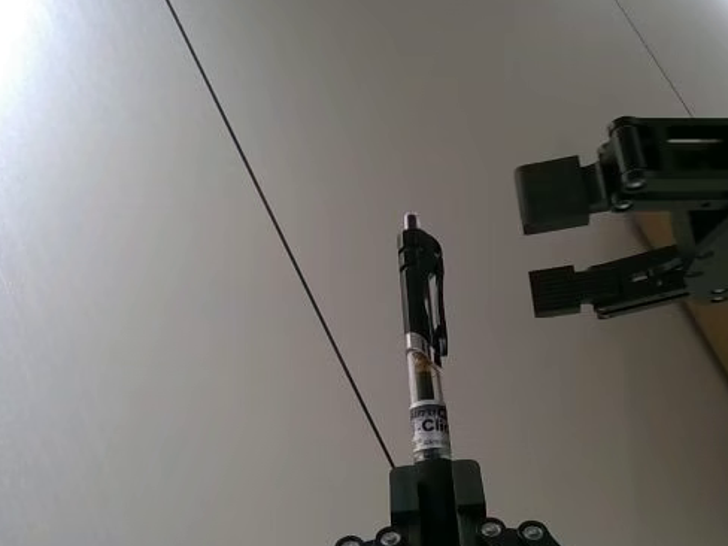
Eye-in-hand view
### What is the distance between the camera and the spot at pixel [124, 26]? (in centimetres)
64.0 centimetres from the camera.

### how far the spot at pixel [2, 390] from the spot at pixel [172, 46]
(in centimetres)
approx 39.1 centimetres

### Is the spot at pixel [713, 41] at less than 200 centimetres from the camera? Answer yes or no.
Yes.

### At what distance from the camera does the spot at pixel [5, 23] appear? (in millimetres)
It's 586 millimetres away.

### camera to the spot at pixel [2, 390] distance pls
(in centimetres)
I'd say 46.0 centimetres.

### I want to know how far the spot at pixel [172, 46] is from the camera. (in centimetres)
It's roughly 65.5 centimetres from the lens.

